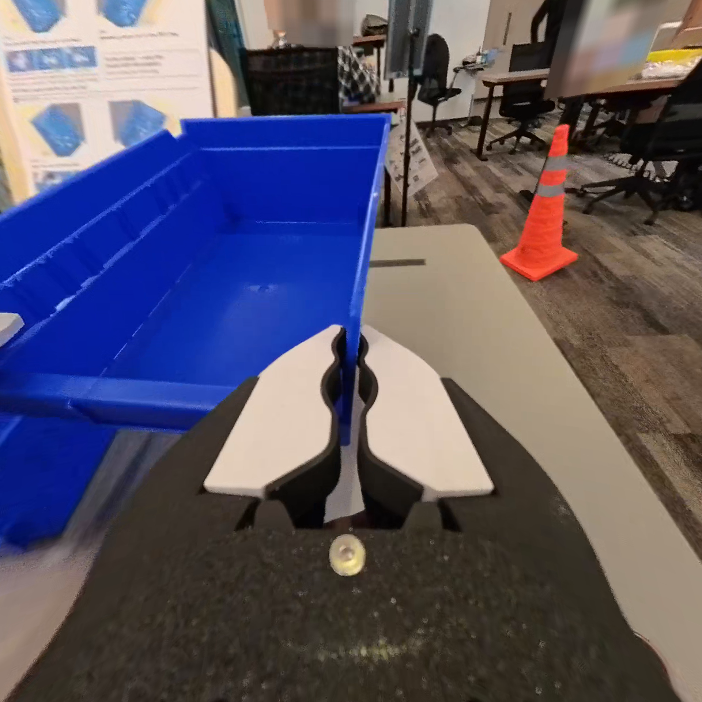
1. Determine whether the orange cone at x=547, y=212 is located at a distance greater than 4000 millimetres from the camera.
No
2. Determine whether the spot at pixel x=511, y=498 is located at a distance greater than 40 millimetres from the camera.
Yes
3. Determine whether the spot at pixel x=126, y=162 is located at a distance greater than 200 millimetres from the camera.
Yes
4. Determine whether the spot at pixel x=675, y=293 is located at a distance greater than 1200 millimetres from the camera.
Yes
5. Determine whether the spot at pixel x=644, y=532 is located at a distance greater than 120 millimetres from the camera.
Yes
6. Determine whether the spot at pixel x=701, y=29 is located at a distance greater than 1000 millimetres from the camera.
Yes
